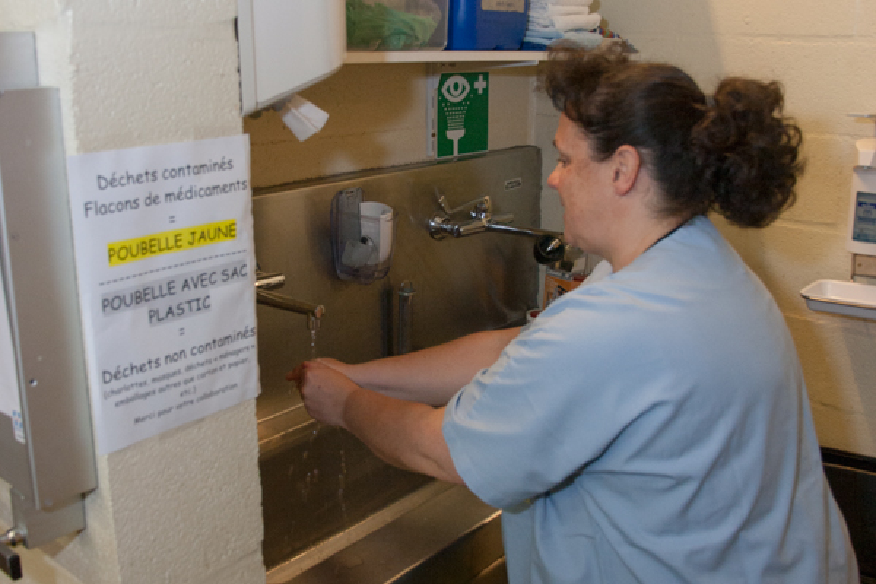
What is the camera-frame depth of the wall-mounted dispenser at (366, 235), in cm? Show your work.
Opposite edges: (360, 188), (360, 282)
Real size parallel to the image plane ≈ 17.9 cm
Size in the image = 282 - 188 = 94 px
Focal length ≈ 770 px
Depth = focal length * real size / size in the image = 770 * 17.9 / 94 = 146.6 cm
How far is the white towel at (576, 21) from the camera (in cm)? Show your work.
Opposite edges: (553, 24), (601, 21)
Real size parallel to the image plane ≈ 10.1 cm
Size in the image = sqrt((601 - 553)^2 + (24 - 21)^2) = 48 px
Depth = focal length * real size / size in the image = 770 * 10.1 / 48 = 162.0 cm
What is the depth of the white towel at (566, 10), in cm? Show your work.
Opposite edges: (547, 10), (589, 10)
Real size parallel to the image plane ≈ 8.6 cm
Size in the image = 589 - 547 = 42 px
Depth = focal length * real size / size in the image = 770 * 8.6 / 42 = 157.7 cm
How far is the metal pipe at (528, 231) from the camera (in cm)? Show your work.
Opposite edges: (485, 226), (563, 235)
Real size parallel to the image plane ≈ 18.0 cm
Size in the image = sqrt((563 - 485)^2 + (235 - 226)^2) = 79 px
Depth = focal length * real size / size in the image = 770 * 18.0 / 79 = 175.4 cm
